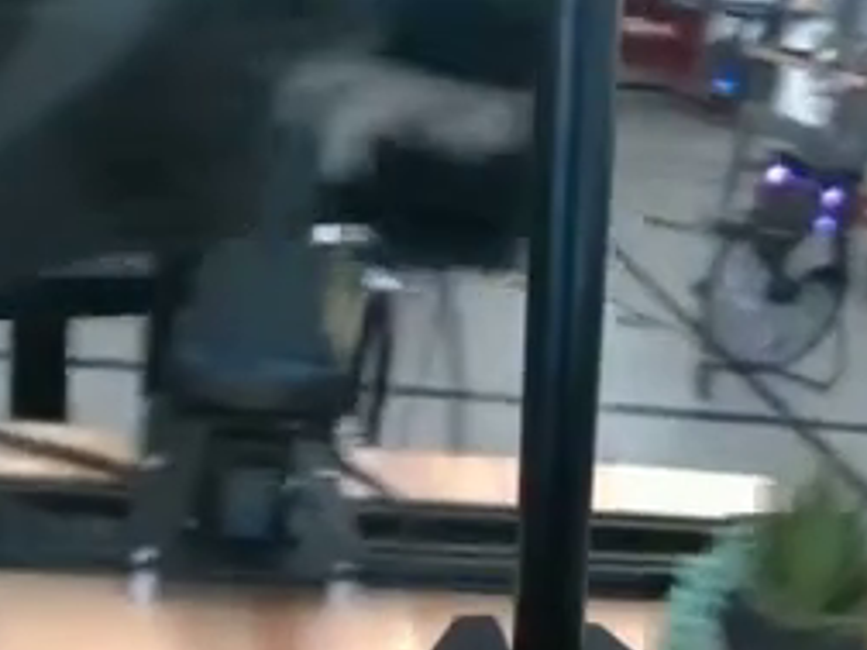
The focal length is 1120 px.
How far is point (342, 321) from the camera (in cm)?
55.7
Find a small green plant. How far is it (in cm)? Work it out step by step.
Location: (823, 572)
Edge pixels: (823, 626), (842, 480)
Apparent size = sqrt((842 - 823)^2 + (626 - 480)^2) = 147 px
Actual size: about 7.2 cm
Depth = focal length * actual size / apparent size = 1120 * 7.2 / 147 = 54.9 cm
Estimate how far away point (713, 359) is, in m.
3.551
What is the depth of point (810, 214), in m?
3.607
